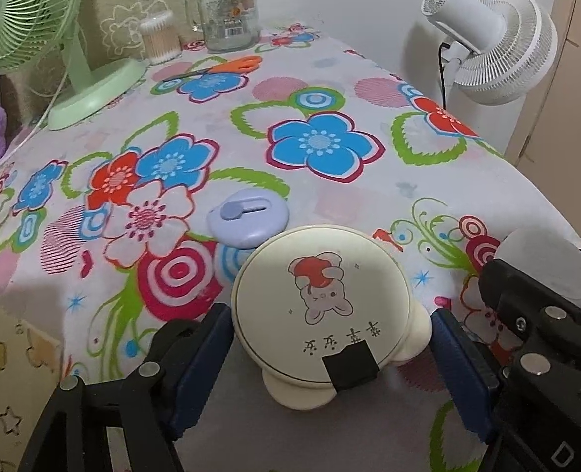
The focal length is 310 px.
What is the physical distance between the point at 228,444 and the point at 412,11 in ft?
2.58

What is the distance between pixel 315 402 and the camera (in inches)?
3.79

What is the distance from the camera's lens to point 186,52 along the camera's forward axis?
0.40 metres

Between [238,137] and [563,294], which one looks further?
[238,137]

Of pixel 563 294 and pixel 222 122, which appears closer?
pixel 563 294

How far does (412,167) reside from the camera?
0.616ft

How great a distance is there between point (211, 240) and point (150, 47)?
0.39 meters

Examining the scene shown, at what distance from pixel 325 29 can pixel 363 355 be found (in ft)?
2.03

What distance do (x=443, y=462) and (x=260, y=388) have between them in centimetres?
8.4

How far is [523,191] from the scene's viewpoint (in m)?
0.17

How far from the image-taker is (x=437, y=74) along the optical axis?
2.213 feet

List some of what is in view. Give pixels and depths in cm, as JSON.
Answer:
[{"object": "cream bear-print case", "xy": [326, 308], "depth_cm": 11.6}, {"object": "floral desk", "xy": [326, 139], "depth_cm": 21.3}]

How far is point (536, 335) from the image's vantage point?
0.06 meters

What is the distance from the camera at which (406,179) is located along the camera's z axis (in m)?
0.18

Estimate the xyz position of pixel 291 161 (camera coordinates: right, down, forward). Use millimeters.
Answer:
(0, -50, 201)

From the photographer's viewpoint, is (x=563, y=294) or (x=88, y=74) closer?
(x=563, y=294)

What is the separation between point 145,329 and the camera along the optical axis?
0.14 m

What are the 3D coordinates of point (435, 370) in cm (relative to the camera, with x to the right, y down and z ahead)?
(6.1, 6.0, 11.3)
